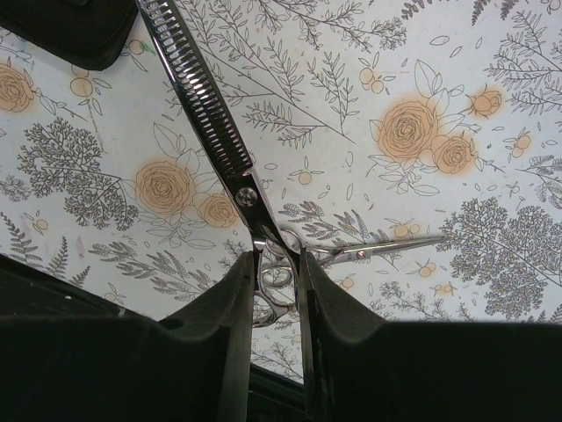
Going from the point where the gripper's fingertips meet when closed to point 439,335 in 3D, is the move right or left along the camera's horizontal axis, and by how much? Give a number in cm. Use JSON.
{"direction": "right", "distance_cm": 1.7}

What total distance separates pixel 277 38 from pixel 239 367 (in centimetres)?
18.4

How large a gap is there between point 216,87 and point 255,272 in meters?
0.075

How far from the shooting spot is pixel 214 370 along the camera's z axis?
64 millimetres

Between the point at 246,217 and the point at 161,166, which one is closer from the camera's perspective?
the point at 246,217

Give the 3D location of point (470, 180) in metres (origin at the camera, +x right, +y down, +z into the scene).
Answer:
(0.141, -0.025, 0.255)

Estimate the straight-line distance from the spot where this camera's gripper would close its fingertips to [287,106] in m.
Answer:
0.115

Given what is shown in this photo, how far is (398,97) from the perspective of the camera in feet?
0.739

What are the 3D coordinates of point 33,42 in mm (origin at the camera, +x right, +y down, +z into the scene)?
(-135, -94, 187)

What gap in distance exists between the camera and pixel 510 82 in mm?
227

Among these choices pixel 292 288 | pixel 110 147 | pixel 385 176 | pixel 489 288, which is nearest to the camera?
pixel 292 288

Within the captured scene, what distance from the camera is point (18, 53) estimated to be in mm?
196

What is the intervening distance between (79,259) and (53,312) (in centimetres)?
6.0

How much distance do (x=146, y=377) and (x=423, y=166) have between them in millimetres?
244

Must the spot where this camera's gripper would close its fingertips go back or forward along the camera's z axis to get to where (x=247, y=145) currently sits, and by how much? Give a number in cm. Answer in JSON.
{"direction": "forward", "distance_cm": 8.1}

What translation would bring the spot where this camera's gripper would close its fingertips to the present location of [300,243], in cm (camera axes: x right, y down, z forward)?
(1.6, 0.3, 11.5)

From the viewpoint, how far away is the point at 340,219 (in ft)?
0.850

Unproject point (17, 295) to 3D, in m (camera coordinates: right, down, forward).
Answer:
(-0.205, 0.063, 0.264)

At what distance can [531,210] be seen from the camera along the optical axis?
27.1 cm

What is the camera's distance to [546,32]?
0.710 ft

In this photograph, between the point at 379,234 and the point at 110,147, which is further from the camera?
the point at 379,234

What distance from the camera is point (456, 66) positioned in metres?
0.220

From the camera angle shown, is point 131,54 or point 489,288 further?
point 489,288

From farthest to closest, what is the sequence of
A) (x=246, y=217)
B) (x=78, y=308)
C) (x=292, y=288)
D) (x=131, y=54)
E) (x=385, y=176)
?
(x=78, y=308)
(x=385, y=176)
(x=131, y=54)
(x=292, y=288)
(x=246, y=217)

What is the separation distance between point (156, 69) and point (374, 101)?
0.138 meters

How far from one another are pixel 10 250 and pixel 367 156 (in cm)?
26.3

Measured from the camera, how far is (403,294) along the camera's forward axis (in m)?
0.294
